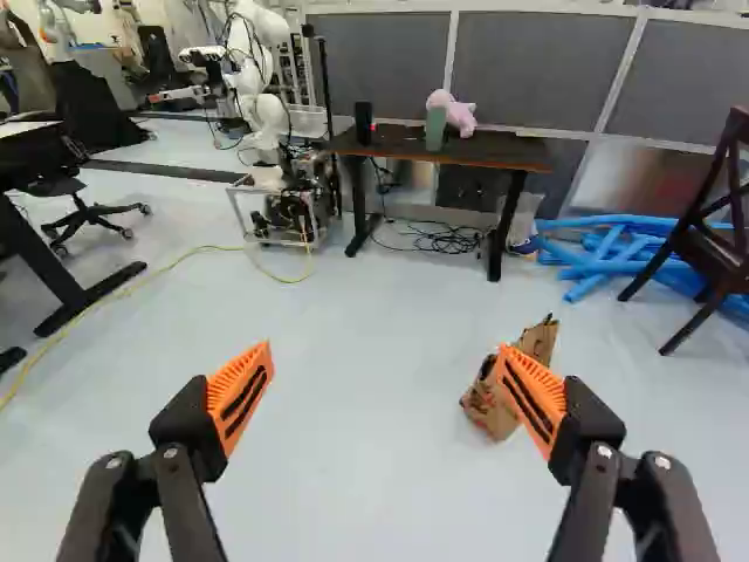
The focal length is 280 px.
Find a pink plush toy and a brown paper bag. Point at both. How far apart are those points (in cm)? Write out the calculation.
Pink plush toy: pixel (461, 117), depth: about 144.6 cm
Brown paper bag: pixel (485, 409), depth: about 89.5 cm
Offset across the image: about 128.4 cm
Depth offset = 144.6 - 89.5 = 55.1 cm
Total distance = sqrt(offset across the image^2 + depth offset^2) = sqrt(128.4^2 + 55.1^2) = 139.7 cm
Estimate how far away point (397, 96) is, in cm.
168.7
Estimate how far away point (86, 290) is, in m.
1.475
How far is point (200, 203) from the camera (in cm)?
240.0
